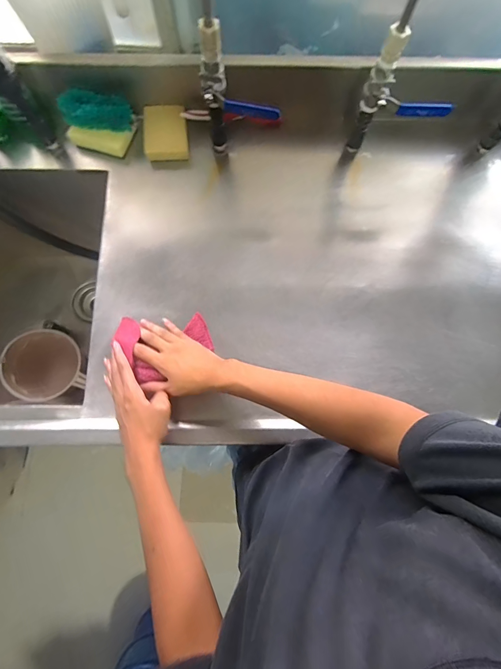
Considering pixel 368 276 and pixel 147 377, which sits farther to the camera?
pixel 368 276

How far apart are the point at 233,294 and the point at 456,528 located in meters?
0.432

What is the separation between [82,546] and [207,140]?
1.456 meters

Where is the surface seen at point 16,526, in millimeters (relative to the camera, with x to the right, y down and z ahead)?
(-848, 695, 1209)

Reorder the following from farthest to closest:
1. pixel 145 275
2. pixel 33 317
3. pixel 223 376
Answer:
pixel 33 317 → pixel 145 275 → pixel 223 376

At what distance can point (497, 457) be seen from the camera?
24.5cm

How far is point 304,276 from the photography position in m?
0.575

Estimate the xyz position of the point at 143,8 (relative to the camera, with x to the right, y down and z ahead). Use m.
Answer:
(-0.175, -0.531, 0.544)

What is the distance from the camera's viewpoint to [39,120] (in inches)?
21.82

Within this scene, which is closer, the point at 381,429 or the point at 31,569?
the point at 381,429

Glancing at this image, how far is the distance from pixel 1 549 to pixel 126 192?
134.6cm

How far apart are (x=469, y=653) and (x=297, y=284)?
476 millimetres

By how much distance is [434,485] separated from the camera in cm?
28.0

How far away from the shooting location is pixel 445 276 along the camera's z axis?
0.576 m

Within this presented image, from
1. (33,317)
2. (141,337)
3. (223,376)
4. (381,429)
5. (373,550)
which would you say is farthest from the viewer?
(33,317)

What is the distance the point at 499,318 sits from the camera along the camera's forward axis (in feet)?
1.872

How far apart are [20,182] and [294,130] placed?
0.559m

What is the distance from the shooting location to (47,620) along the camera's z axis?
3.928 feet

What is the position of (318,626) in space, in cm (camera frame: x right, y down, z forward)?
(4.3, 18.4, 21.1)

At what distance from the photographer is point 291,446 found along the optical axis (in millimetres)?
444

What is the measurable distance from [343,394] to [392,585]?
0.628ft

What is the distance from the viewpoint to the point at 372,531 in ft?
0.882

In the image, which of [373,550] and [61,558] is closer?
[373,550]
